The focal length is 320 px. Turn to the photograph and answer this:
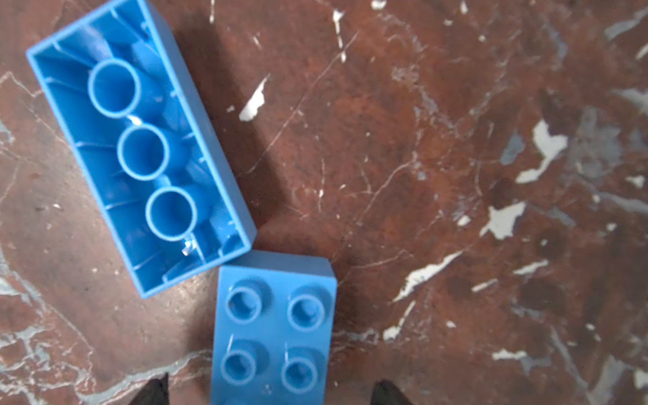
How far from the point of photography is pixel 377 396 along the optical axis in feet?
0.302

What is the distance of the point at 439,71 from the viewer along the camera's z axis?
103 millimetres

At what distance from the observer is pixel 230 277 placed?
83 millimetres

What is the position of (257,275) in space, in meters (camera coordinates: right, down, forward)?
(-0.018, 0.018, 0.083)

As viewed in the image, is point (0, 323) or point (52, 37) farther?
point (0, 323)

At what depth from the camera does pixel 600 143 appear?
11.1 centimetres

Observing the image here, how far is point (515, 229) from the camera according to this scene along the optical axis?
0.111m

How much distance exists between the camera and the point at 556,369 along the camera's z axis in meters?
0.117

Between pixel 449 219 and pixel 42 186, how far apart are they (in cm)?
13.2

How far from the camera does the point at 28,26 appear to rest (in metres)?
0.086

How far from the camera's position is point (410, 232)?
10.7 cm

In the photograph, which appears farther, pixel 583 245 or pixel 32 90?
pixel 583 245

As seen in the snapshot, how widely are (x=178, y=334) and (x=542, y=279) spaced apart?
11.8cm

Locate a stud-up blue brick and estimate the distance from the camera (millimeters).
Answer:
(272, 317), 85 millimeters

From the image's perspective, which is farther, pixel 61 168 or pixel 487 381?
pixel 487 381

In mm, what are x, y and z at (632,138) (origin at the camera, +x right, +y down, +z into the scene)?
(87, -17, 112)

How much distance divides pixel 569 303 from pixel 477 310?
2.7 centimetres

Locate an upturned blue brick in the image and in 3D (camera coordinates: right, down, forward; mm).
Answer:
(141, 140), at (-47, -15, 76)
